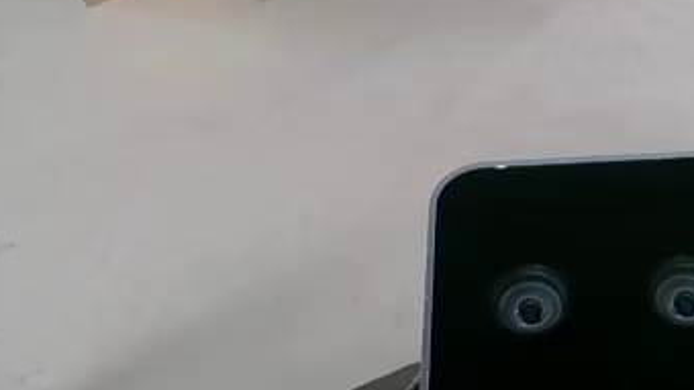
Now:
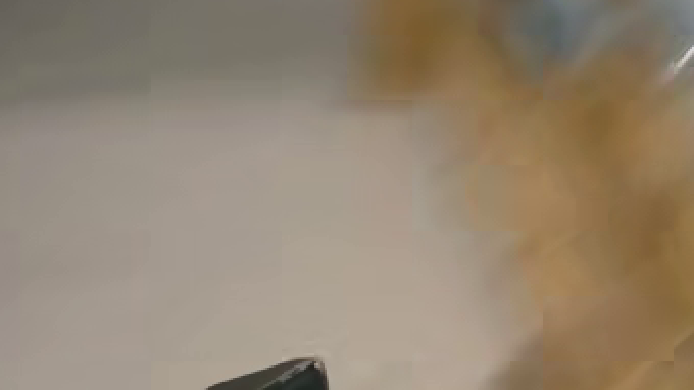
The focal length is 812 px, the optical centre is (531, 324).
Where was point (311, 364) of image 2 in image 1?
on the gripper
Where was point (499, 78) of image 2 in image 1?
out of view
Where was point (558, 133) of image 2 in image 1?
out of view
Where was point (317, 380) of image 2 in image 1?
on the gripper
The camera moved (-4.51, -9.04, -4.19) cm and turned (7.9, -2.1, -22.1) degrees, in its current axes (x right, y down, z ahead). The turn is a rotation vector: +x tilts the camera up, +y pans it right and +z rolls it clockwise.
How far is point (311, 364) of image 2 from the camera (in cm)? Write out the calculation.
Same point in image 1: it moves with the camera, so can't triangulate
Depth by eye ≈ 10.1 cm
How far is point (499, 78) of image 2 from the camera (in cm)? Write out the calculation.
Same point in image 1: out of view, so can't triangulate
Depth by eye ≈ 23.4 cm
